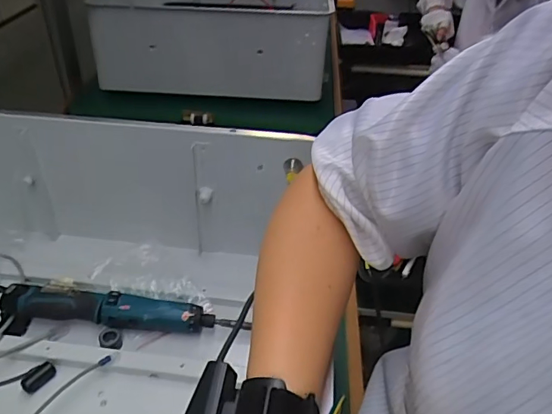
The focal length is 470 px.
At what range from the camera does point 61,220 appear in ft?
2.566

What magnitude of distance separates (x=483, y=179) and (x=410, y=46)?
76.42 inches

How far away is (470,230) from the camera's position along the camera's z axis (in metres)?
0.270

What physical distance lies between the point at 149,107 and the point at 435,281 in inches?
53.63

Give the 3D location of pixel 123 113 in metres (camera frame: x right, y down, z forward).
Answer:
(-0.498, -0.304, 1.526)

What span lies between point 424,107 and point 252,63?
106.2cm

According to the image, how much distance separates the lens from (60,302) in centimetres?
62.2

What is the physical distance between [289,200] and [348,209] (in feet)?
0.182

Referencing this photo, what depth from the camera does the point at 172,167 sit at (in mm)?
700

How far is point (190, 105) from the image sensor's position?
1452mm

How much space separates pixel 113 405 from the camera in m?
0.556

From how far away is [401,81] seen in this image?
264.7cm

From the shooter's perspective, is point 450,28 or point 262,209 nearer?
point 262,209

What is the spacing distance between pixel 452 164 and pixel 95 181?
0.577 m

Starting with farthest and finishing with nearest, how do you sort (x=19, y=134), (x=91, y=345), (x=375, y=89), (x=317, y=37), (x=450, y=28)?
(x=375, y=89) → (x=450, y=28) → (x=317, y=37) → (x=19, y=134) → (x=91, y=345)

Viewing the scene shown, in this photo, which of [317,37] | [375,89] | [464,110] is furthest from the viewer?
[375,89]

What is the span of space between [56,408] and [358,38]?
2.310 metres

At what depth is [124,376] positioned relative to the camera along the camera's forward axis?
0.586m

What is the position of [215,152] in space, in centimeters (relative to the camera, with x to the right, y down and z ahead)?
(-8.7, -7.7, 67.1)

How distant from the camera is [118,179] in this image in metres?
0.722

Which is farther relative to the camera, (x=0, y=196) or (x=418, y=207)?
(x=0, y=196)

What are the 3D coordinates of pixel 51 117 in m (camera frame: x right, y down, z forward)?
(-0.329, -0.131, 0.680)

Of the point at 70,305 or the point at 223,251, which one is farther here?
the point at 223,251
